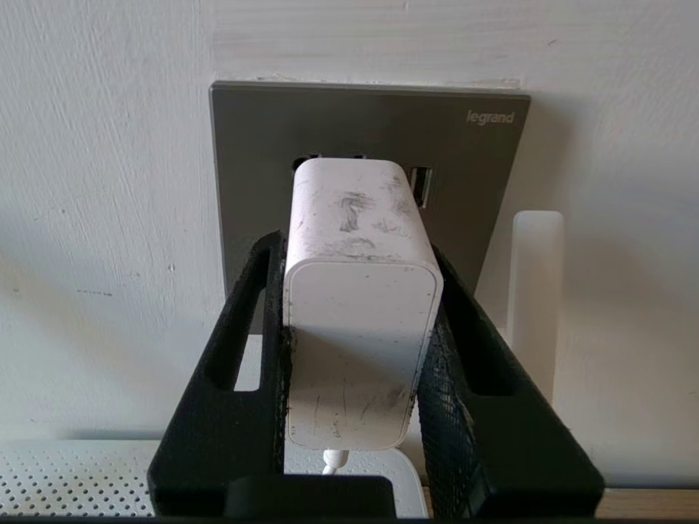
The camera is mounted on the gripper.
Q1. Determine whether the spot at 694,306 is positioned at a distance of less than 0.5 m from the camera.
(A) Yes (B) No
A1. A

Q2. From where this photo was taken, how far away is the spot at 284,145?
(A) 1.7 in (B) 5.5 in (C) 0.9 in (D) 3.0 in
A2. B

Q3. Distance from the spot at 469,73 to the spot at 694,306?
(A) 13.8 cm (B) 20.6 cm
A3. A

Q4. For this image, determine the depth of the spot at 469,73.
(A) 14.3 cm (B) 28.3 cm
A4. A

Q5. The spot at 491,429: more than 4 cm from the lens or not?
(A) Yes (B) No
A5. A

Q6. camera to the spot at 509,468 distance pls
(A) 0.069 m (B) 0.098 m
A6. A

